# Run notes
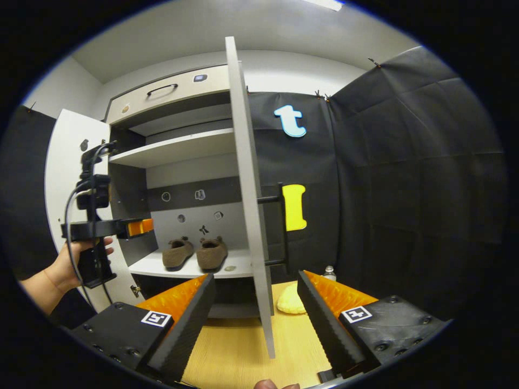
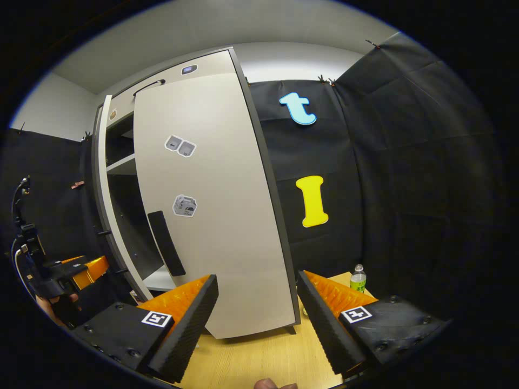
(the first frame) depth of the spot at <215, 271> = 46.6 cm
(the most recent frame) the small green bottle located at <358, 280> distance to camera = 50.5 cm
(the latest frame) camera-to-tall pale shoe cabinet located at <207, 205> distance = 35.2 cm
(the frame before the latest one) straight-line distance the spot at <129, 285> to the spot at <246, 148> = 63.5 cm
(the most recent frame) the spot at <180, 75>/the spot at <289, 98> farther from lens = the spot at <289, 98>
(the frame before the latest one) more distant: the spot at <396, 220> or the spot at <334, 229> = the spot at <334, 229>
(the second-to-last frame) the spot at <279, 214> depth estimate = 105.6 cm
